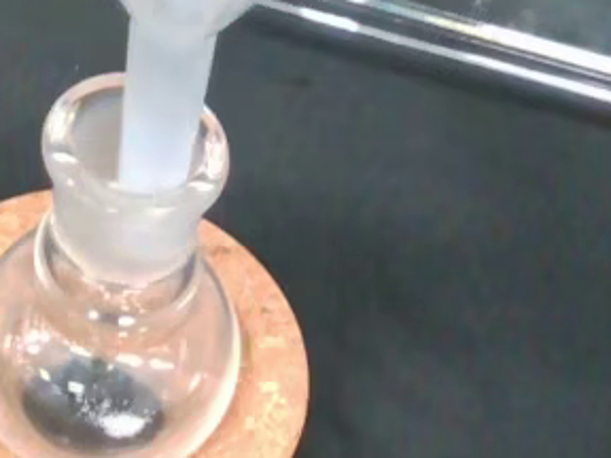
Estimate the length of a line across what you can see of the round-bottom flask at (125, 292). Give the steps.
Physical size ≈ 4.4 cm
Endpoints: (10, 246), (239, 338)
Apparent size = √((239 - 10)² + (338 - 246)²) = 247 px
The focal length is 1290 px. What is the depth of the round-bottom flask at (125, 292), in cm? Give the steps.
Distance = focal length · physical size / apparent size = 1290 · 4.4 / 247 = 23.0 cm
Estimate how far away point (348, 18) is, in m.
0.326
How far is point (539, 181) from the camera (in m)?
0.316
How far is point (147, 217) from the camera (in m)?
0.187
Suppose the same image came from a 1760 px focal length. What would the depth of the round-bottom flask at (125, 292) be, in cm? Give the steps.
Distance = focal length · physical size / apparent size = 1760 · 4.4 / 247 = 31.4 cm
